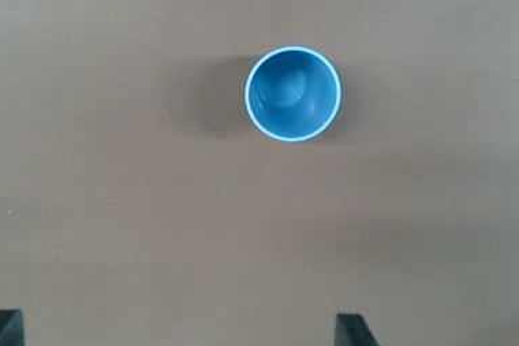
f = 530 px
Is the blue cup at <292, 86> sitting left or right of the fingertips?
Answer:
Right!
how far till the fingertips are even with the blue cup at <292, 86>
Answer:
Around 379 millimeters forward.
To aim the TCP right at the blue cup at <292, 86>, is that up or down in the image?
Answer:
Nudge it up.
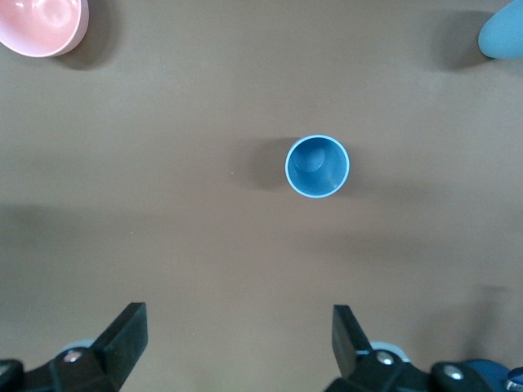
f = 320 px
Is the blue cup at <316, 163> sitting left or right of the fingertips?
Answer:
Right!
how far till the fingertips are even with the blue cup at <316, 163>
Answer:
Around 339 millimeters forward.
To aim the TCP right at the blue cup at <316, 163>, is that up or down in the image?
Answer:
Nudge it up.
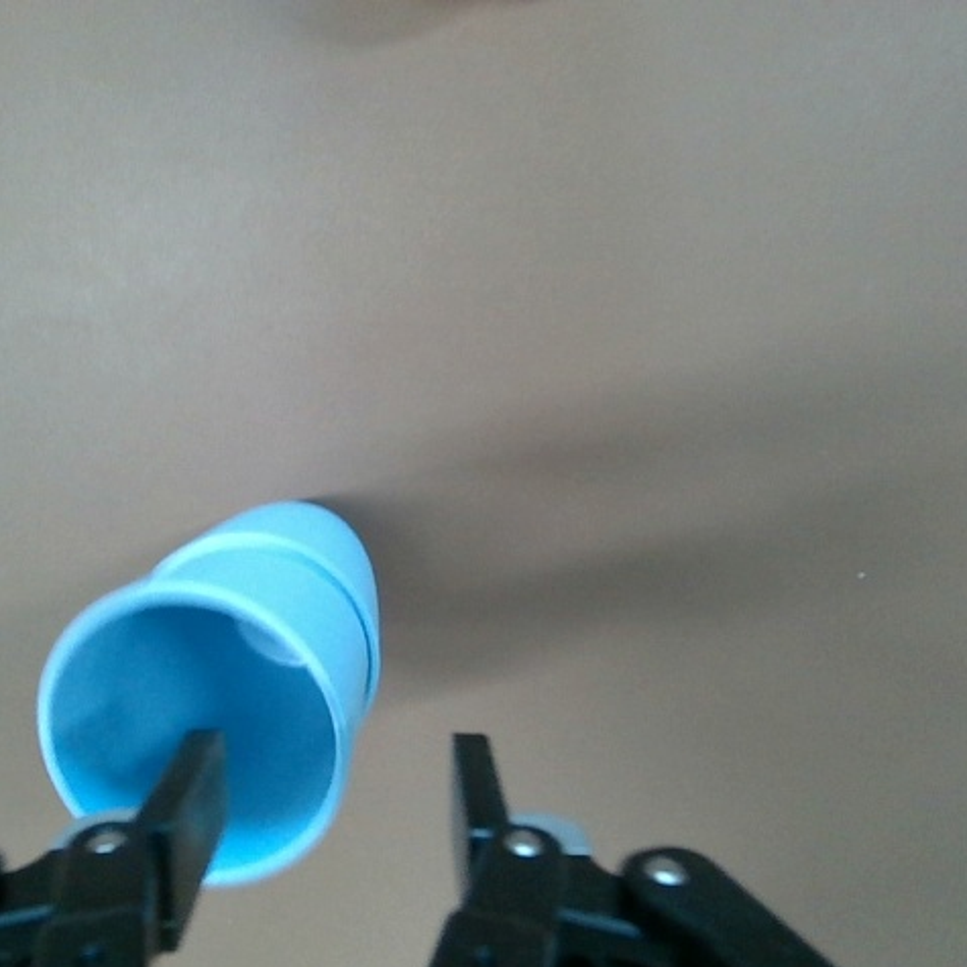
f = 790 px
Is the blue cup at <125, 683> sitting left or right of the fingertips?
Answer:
Left!
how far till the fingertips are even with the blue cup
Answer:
Around 70 millimeters forward.
